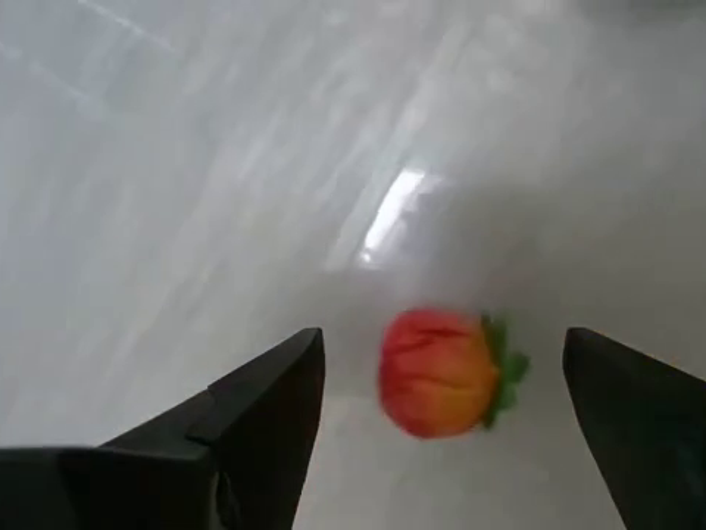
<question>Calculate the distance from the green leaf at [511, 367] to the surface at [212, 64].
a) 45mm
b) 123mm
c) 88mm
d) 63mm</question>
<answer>b)</answer>
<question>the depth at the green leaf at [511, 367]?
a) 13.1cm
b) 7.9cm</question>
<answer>a)</answer>
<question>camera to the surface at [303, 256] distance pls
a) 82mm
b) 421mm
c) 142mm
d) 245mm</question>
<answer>c)</answer>
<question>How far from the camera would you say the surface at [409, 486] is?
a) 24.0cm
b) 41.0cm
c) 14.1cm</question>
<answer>c)</answer>
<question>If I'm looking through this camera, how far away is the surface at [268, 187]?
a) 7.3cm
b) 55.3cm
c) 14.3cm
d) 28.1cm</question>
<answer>c)</answer>
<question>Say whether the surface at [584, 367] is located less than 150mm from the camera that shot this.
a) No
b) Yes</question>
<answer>b)</answer>
